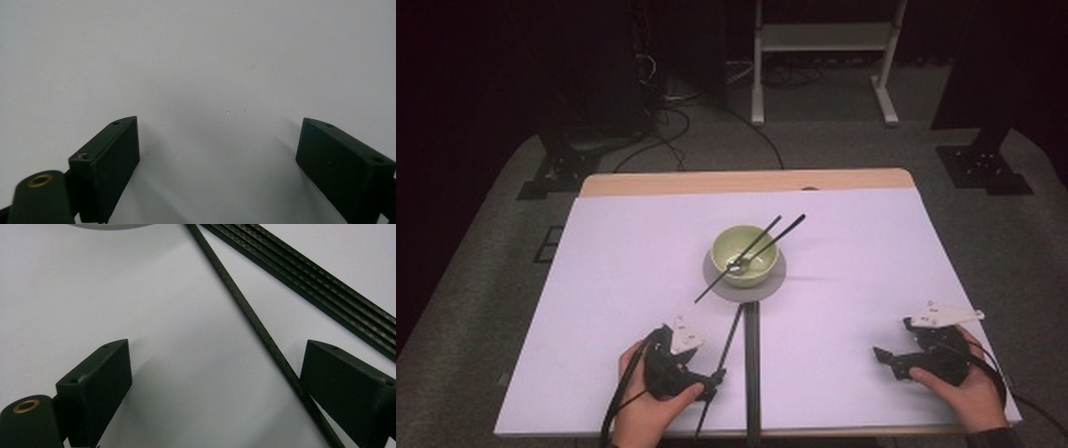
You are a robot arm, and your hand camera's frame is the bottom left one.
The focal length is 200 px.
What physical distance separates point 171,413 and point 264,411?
0.141 ft

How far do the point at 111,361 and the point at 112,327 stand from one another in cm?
4.5

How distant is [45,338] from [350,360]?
142 millimetres

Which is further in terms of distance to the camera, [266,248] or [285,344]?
[266,248]

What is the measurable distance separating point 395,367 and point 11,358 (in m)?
0.199

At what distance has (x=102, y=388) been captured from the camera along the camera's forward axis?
0.066 metres

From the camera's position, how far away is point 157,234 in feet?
0.470

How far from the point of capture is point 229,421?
0.303 ft

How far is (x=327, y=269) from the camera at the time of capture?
12.9 centimetres

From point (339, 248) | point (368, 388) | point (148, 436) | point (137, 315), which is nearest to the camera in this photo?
point (368, 388)

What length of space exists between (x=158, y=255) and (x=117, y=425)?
0.104 m

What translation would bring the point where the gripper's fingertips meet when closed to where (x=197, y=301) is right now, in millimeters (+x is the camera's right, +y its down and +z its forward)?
(-10, -28, 6)

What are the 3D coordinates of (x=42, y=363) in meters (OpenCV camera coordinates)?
(-0.081, 0.014, 0.104)

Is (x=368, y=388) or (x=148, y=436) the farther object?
(x=148, y=436)

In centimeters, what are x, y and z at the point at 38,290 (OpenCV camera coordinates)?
(-9.8, -2.8, 12.4)

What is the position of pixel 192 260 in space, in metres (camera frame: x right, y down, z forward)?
(-0.003, -0.049, 0.133)

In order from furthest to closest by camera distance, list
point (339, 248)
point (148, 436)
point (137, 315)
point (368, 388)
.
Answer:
point (339, 248)
point (137, 315)
point (148, 436)
point (368, 388)

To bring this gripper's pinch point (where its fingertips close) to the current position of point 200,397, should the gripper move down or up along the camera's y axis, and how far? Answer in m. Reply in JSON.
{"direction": "down", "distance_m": 0.022}

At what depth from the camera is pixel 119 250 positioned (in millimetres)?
137

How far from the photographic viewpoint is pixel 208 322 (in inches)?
4.47

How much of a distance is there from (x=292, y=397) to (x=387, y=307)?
0.268ft

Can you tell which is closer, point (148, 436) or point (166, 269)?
point (148, 436)

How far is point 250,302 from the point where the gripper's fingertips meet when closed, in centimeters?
3.5

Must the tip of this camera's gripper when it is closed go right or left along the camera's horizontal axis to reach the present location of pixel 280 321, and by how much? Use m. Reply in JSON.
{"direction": "right", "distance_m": 0.037}

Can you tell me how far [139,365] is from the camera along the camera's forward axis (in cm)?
10.4

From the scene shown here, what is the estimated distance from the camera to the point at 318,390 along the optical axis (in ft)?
0.261

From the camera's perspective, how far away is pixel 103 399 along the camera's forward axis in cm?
6.7
